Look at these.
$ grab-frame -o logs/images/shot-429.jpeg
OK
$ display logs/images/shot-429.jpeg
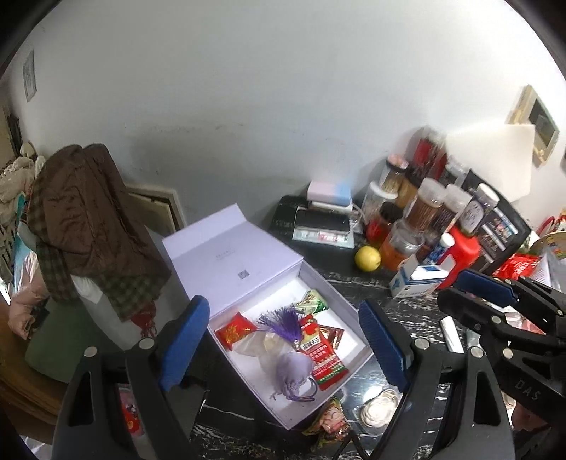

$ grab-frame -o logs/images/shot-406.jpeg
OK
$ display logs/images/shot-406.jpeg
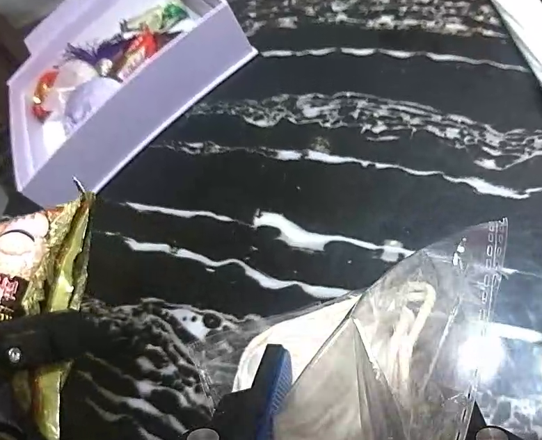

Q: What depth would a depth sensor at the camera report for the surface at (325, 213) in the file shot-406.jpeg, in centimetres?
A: 25.1
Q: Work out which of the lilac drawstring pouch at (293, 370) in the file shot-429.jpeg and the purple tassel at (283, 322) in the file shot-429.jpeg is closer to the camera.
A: lilac drawstring pouch
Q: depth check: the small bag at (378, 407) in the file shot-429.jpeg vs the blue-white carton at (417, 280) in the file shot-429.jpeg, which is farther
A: blue-white carton
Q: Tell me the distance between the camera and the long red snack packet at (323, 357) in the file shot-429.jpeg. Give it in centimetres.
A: 32.9
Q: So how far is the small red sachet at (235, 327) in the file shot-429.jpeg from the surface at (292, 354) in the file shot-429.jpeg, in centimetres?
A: 10.5
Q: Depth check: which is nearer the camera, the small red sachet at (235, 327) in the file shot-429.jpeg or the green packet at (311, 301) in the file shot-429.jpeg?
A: small red sachet
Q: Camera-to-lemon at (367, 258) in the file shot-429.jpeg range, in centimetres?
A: 44.8
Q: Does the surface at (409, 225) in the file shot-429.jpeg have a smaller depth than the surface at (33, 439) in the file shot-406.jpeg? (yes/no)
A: No.
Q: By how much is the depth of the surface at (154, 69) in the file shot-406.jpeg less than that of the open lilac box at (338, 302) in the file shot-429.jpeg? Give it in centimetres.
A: 7.7
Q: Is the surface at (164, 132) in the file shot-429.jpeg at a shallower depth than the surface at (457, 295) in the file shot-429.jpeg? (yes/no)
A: No.
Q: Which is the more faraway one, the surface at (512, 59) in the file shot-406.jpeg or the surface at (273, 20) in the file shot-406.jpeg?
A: surface at (273, 20) in the file shot-406.jpeg
